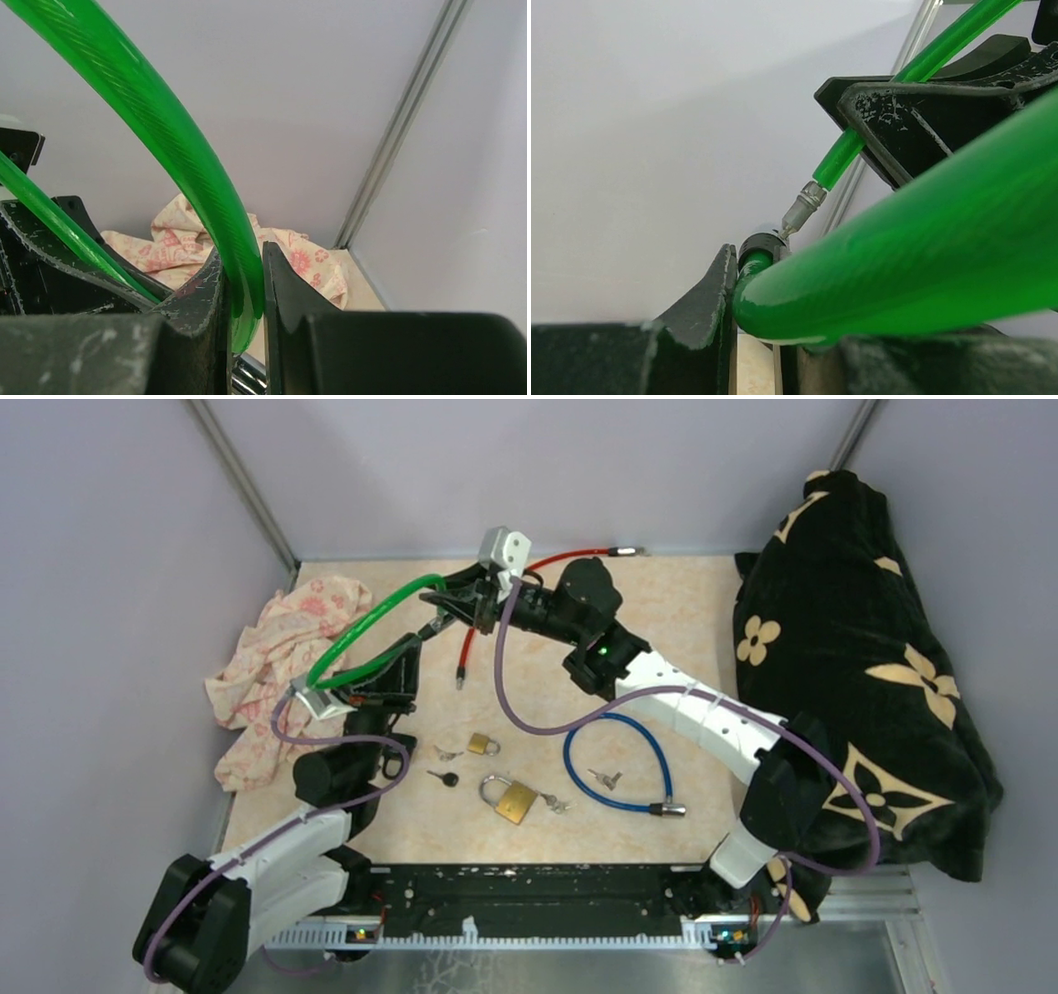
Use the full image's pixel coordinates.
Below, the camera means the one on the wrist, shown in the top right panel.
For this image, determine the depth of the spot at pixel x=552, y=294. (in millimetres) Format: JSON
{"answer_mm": 603}
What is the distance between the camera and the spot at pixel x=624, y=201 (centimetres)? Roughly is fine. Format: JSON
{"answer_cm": 64}
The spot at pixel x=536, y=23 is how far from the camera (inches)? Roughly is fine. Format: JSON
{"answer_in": 19}
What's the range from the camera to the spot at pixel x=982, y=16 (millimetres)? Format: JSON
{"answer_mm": 180}
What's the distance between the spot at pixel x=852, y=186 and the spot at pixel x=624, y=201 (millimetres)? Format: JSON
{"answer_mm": 584}
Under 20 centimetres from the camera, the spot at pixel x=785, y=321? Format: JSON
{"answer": true}
